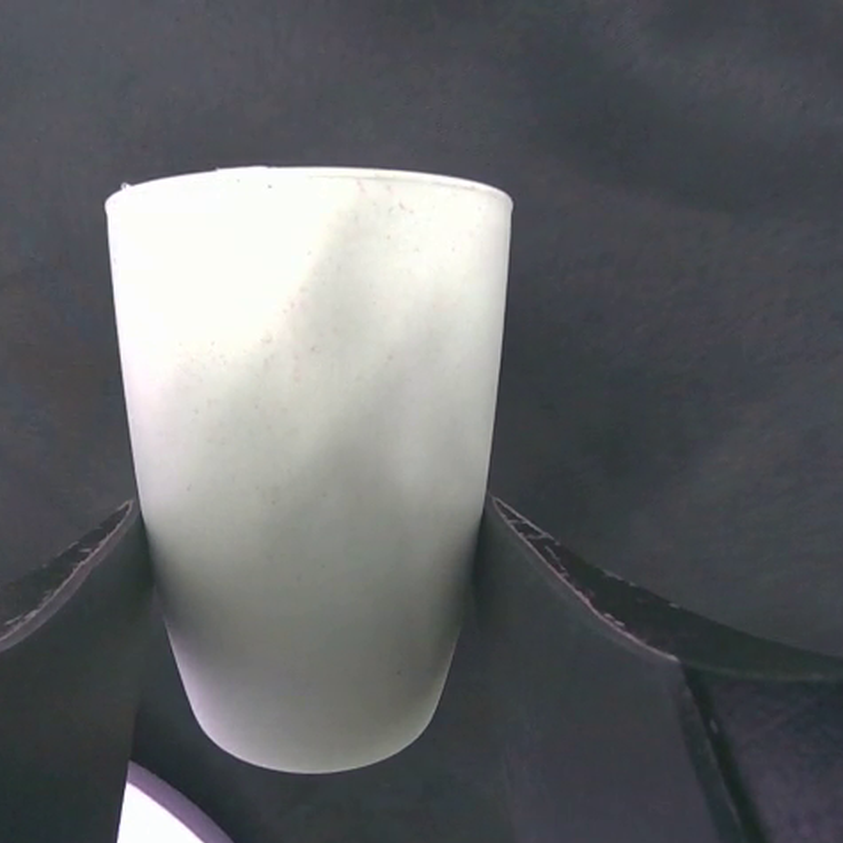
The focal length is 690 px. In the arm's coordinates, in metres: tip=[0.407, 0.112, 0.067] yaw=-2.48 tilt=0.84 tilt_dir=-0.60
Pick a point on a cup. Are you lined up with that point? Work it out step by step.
Cup: pixel (309, 315)
Where the gripper would land, going straight down: (314, 516)
Gap right in the image: about 0.017 m
Gap up in the image: about 0.038 m
Image right, in the arm's axes = (cos(yaw), sin(yaw)) = (cos(-2.48), sin(-2.48)) = (-0.789, -0.614)
Image up, in the arm's axes = (-sin(yaw), cos(yaw)) = (0.614, -0.789)
Move = gap right * image right + gap up * image up = 0.017 * (-0.789, -0.614) + 0.038 * (0.614, -0.789) = (0.010, -0.040) m
New position = tip + move = (0.407, 0.112) + (0.010, -0.040) = (0.417, 0.072) m
Length of the move = sqrt(0.010^2 + (-0.040)^2) = 0.041 m
Lined up (within 0.02 m)? 0.041 >= 0.02, so no
